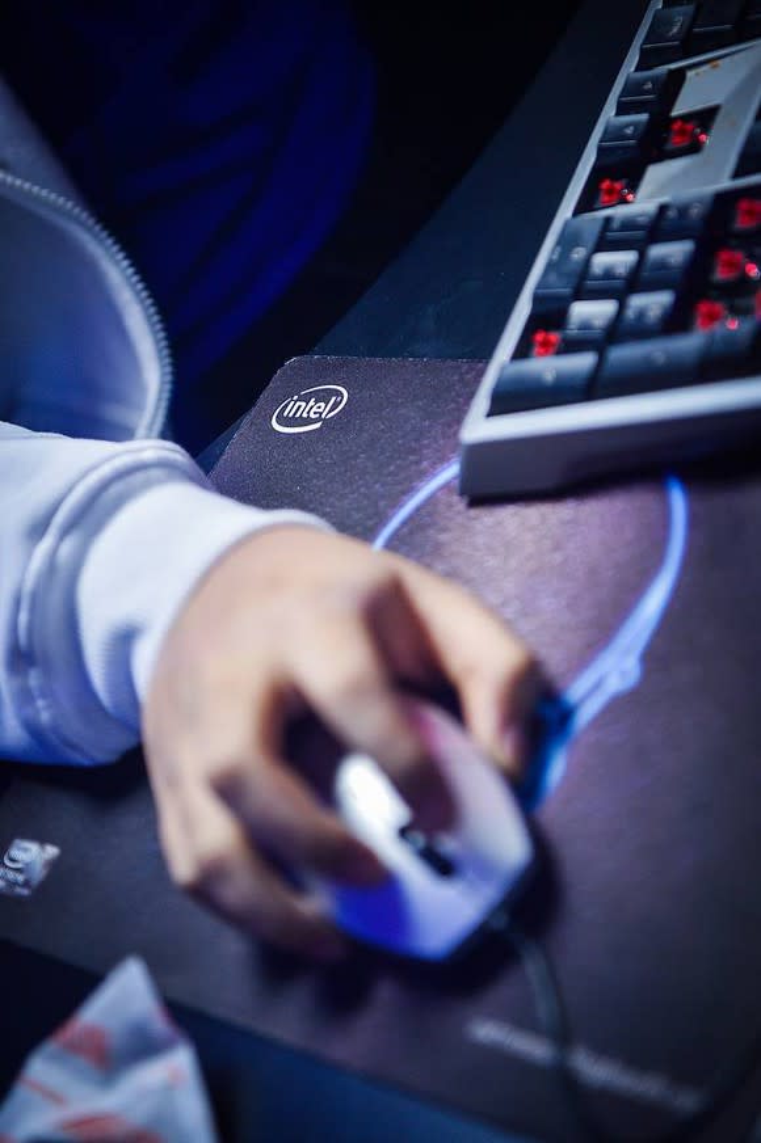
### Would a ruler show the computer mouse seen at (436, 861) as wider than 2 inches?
yes

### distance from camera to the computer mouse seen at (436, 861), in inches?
15.4 inches

